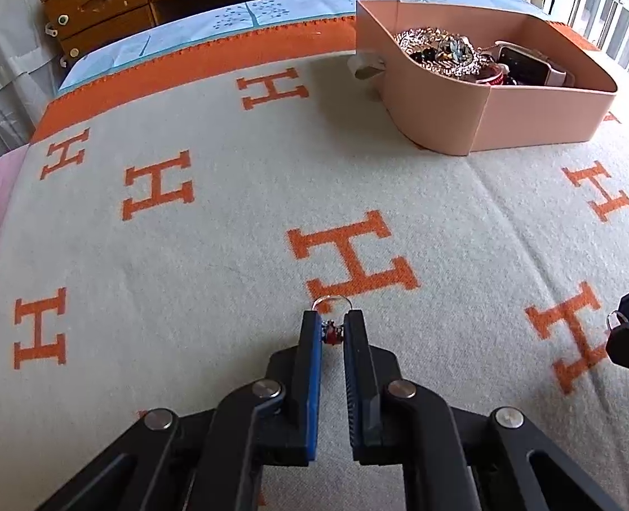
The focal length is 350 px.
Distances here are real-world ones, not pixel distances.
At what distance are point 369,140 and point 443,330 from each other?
11.6 cm

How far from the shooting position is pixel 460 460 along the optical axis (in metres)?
0.055

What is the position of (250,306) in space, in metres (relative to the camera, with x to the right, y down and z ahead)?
(-0.027, 0.022, 0.145)

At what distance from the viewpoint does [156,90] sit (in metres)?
0.240

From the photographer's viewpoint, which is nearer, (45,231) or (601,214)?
(601,214)

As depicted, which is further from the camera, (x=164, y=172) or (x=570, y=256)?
(x=164, y=172)

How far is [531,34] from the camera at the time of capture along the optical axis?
21.8cm

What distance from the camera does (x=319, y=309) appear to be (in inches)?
5.61

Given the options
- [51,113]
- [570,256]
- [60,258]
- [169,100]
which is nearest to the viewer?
[570,256]

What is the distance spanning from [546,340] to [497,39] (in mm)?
259

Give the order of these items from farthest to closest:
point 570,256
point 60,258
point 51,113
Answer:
point 51,113 → point 60,258 → point 570,256

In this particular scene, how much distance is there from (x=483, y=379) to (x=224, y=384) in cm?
10.4

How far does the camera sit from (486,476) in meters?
0.058

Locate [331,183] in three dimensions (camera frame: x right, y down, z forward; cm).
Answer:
(0.8, -3.7, 17.5)

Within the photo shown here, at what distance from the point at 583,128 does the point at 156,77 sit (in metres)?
0.343

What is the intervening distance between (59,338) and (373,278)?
0.161 m

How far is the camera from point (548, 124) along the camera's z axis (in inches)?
6.56

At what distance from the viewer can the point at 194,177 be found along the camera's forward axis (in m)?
0.185

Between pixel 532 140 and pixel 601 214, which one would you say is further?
pixel 532 140

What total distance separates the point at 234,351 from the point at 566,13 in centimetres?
109.0

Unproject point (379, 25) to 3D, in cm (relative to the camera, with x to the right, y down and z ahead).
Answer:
(3.9, -14.1, 17.7)

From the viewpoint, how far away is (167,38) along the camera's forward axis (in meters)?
0.303

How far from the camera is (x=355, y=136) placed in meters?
0.193
